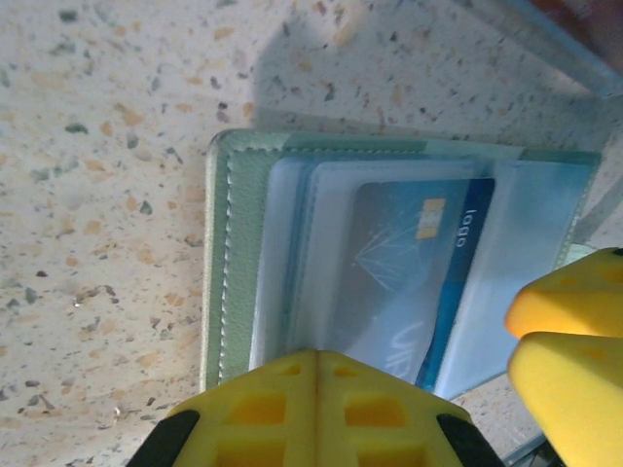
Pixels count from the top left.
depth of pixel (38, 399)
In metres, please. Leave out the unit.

0.072

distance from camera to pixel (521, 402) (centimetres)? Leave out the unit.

22.4

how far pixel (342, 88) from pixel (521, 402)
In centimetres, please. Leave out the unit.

22.8

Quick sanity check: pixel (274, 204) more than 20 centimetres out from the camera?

No.

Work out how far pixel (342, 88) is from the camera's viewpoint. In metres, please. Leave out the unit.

0.082

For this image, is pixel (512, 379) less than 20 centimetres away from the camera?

Yes.

